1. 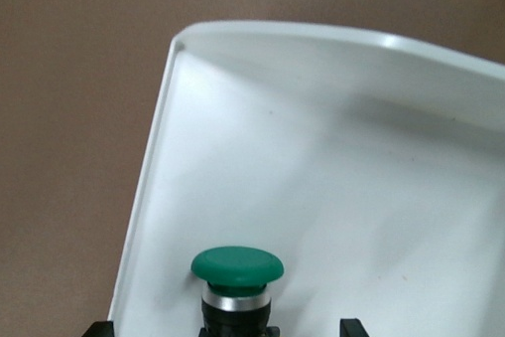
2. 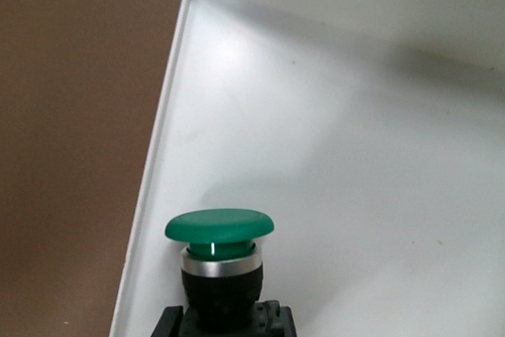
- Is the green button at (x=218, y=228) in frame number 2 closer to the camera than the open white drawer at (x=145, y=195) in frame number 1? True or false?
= true
